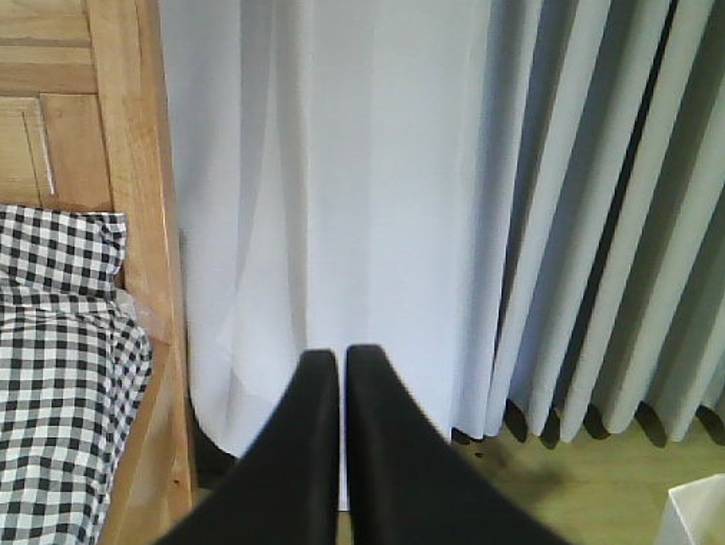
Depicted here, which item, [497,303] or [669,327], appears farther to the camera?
[669,327]

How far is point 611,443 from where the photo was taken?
1.40m

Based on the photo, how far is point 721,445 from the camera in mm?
1419

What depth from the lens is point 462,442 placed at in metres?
1.38

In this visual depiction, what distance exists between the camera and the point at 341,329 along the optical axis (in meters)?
1.01

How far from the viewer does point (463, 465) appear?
85 mm

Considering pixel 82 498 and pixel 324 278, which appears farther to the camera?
pixel 324 278

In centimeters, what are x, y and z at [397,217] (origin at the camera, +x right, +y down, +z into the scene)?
(4.8, -7.5, 96.7)

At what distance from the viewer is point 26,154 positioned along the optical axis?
0.80 m

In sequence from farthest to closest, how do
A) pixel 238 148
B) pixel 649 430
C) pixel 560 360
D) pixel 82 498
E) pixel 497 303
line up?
pixel 649 430 > pixel 560 360 > pixel 497 303 > pixel 238 148 > pixel 82 498

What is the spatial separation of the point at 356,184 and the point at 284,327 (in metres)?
0.23

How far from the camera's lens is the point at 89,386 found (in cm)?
68.4

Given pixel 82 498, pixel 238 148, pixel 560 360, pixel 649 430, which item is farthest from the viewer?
pixel 649 430

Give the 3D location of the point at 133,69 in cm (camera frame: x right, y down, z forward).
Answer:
(-24.6, -21.8, 74.3)

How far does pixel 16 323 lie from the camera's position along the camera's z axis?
0.72m

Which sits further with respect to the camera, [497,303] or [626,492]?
[626,492]

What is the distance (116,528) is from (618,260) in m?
0.83

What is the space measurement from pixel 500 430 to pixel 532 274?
15.59 inches

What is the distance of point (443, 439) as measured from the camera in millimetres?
91

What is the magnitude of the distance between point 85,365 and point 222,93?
392 mm

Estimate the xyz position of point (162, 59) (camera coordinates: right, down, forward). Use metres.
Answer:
(-0.229, -0.243, 0.790)

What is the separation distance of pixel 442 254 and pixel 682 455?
73.0 cm

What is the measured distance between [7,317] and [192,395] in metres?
0.35
